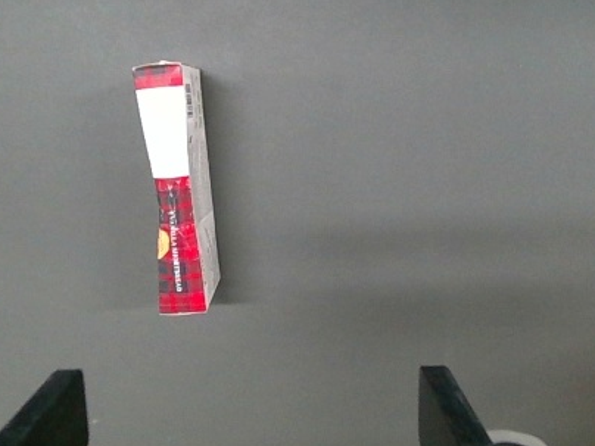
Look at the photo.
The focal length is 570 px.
What depth does the camera see the surface at (x=39, y=58) at? Use centimetres. Reply in plain English.
Answer:
It's 50.4cm away.
Is the camera closer to the surface at (x=158, y=114) than to the surface at (x=393, y=283)?
Answer:
Yes
What's the distance from my viewpoint to the surface at (x=385, y=192)? Use centimetres. Reply in plain English.
Answer:
Roughly 54.0cm.
The surface at (x=282, y=215) — depth? Use centimetres. Reply in plain English.
Answer:
Somewhere near 54.5cm.
Distance of the surface at (x=11, y=103) from the lens? Use centimetres. Reply in plain English.
Answer:
Roughly 51.3cm from the viewpoint.
